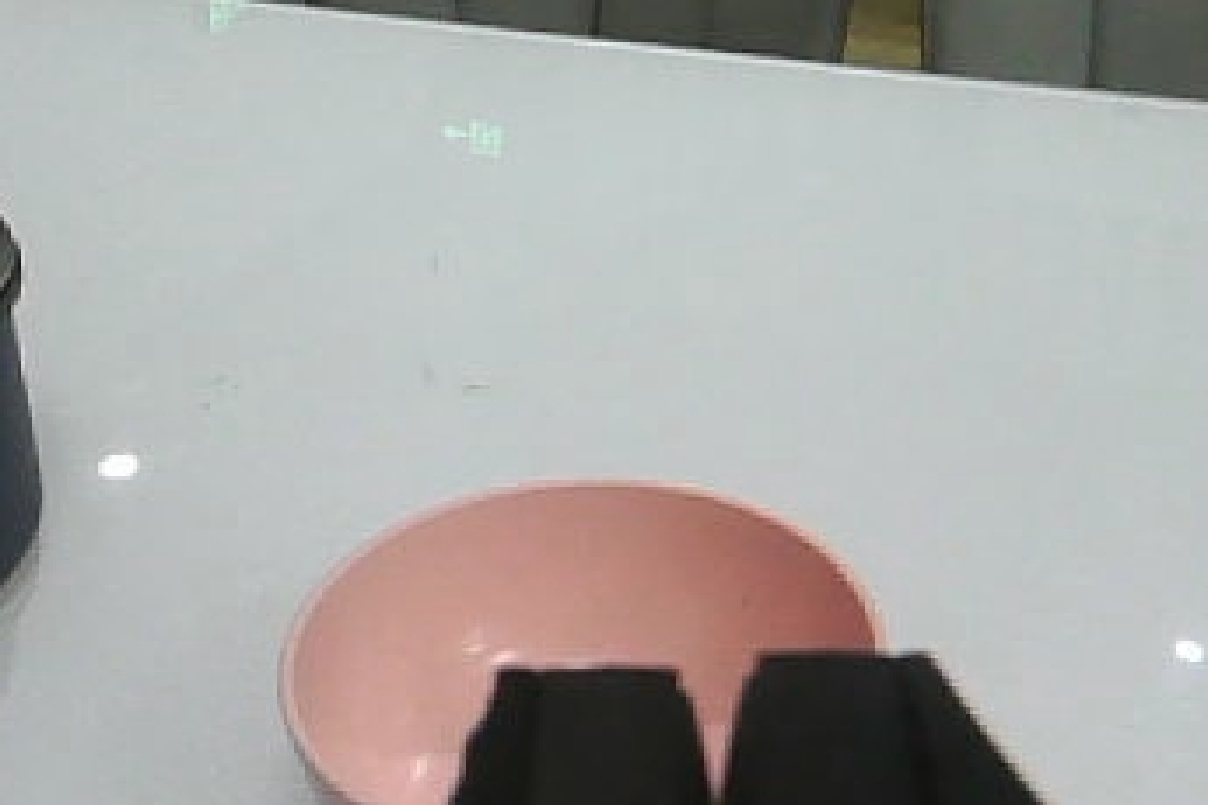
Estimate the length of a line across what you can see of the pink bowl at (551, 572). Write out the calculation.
True size ≈ 13.4 cm
Opposite edges: (295, 734), (826, 557)
Size in pixels = √((826 − 295)² + (734 − 557)²) = 560 px
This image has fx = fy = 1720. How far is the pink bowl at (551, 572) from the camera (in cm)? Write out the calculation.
Distance from the camera = focal length × true size ÷ size in pixels = 1720 × 13.4 ÷ 560 = 41.2 cm
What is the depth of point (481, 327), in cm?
65.6
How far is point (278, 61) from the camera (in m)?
0.933
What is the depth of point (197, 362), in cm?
62.5
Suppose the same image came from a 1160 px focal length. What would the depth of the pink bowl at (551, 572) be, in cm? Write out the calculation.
Distance from the camera = focal length × true size ÷ size in pixels = 1160 × 13.4 ÷ 560 = 27.8 cm
